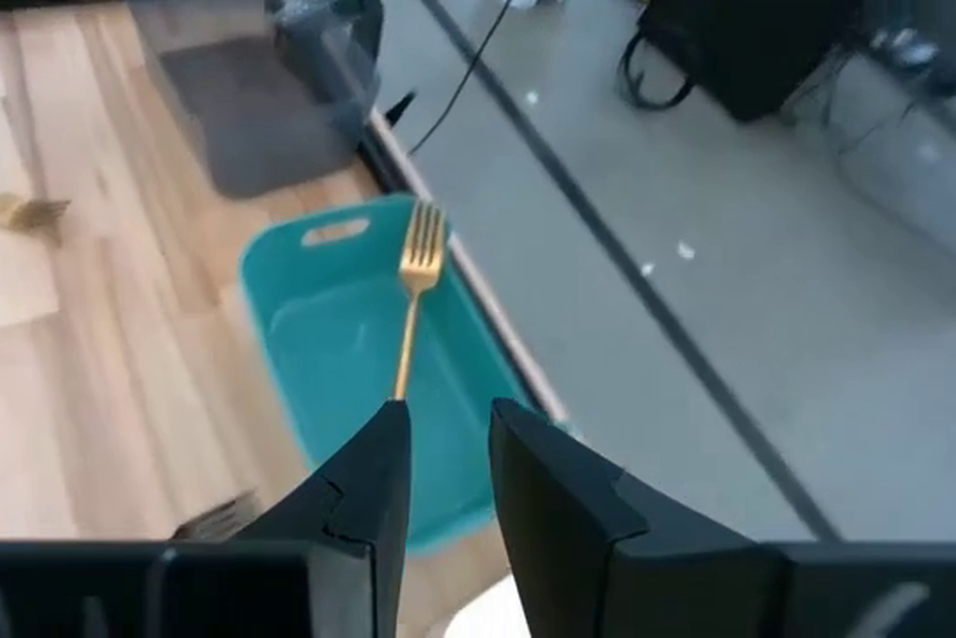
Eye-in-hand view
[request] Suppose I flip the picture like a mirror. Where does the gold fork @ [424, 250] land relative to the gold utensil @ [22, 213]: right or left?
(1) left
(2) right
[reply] 1
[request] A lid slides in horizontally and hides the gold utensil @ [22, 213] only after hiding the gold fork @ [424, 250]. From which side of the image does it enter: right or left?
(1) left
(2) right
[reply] 2
